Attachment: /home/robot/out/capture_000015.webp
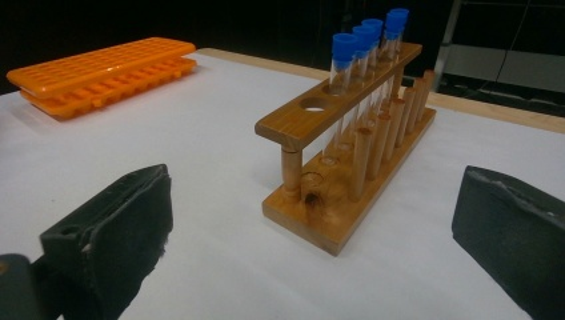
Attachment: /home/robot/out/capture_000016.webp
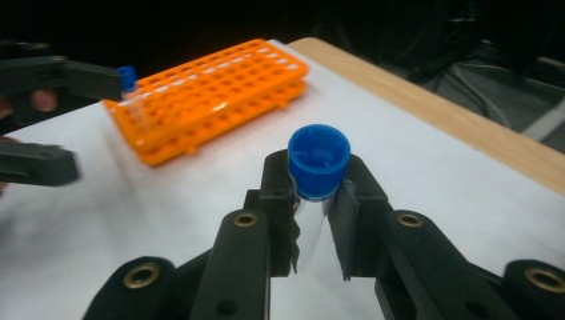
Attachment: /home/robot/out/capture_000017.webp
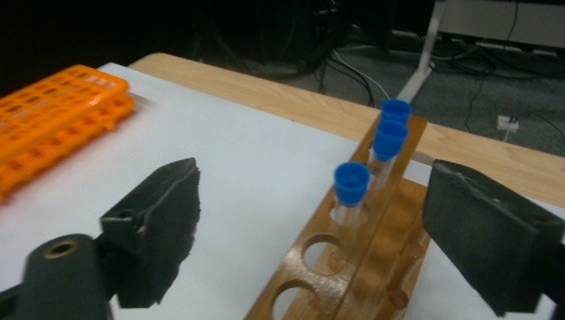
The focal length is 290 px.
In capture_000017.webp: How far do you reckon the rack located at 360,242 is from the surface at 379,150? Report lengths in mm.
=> 51 mm.
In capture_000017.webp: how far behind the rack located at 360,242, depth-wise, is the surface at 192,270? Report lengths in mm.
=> 85 mm.
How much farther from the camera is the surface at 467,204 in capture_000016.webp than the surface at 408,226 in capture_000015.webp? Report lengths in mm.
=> 64 mm.
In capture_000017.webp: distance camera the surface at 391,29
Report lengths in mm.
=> 1442 mm.
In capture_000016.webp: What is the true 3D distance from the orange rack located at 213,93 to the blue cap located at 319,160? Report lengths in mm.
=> 292 mm.
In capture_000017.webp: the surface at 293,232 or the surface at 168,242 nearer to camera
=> The surface at 168,242.
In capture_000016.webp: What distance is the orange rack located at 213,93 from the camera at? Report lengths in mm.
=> 349 mm.
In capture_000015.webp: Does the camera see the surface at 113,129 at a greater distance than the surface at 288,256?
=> Yes.
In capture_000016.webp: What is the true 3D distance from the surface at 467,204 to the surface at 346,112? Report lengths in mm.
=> 180 mm.
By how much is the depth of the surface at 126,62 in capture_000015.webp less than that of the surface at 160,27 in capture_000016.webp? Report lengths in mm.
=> 461 mm.
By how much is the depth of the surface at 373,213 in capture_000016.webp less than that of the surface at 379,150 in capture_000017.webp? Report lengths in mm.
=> 85 mm.
